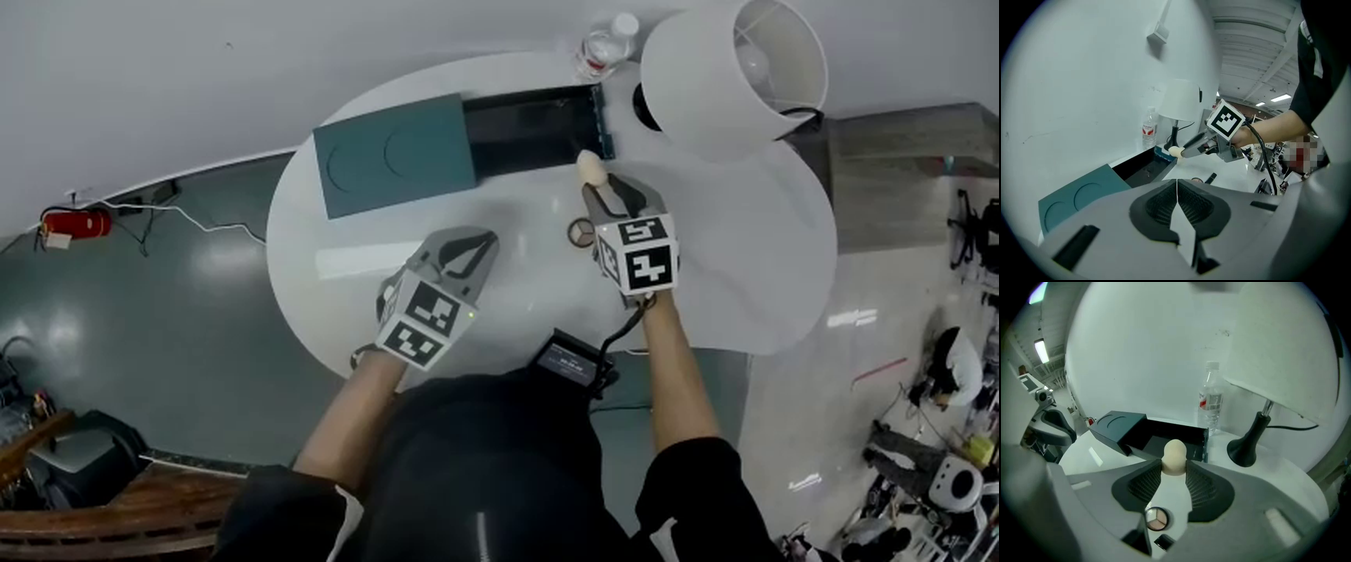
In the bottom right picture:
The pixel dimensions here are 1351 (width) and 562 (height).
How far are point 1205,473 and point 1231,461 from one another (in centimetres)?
18.8

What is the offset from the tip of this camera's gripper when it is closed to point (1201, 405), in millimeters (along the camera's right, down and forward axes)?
(81, -97, 118)

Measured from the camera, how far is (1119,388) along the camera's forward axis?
0.426 m

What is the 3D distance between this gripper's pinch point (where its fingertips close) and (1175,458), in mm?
10

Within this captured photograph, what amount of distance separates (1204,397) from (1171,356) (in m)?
0.179

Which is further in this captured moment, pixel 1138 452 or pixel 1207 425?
pixel 1207 425

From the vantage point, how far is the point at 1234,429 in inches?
10.63

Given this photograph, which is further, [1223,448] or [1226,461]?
[1223,448]

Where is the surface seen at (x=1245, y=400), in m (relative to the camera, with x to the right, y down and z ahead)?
(0.218, -0.063, 0.206)

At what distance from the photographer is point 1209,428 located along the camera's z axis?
0.251 meters

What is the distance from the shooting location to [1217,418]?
0.763 ft

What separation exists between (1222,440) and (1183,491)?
0.203 m

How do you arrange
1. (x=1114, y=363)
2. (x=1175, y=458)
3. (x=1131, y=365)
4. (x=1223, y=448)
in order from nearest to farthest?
(x=1175, y=458) → (x=1223, y=448) → (x=1131, y=365) → (x=1114, y=363)

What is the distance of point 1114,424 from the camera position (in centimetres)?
26.8

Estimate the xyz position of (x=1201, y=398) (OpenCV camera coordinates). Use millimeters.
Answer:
(72, -60, 208)

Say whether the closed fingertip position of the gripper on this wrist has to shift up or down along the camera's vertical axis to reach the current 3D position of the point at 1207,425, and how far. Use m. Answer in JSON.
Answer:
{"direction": "up", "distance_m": 0.038}

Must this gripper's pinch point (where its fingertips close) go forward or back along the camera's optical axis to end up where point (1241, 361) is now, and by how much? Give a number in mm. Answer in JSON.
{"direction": "back", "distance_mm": 34}

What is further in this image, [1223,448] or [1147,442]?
[1147,442]

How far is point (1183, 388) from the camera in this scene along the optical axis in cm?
28.0

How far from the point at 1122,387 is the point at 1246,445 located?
0.605 meters

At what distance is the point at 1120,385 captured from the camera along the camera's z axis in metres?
0.406

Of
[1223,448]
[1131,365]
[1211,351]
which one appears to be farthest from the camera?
[1131,365]

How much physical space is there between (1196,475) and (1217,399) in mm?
182

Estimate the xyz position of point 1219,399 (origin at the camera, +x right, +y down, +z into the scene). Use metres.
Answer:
(0.115, -0.055, 0.193)

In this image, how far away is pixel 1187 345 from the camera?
0.195 m

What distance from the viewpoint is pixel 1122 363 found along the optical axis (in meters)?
0.321

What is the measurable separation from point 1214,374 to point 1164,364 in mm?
180
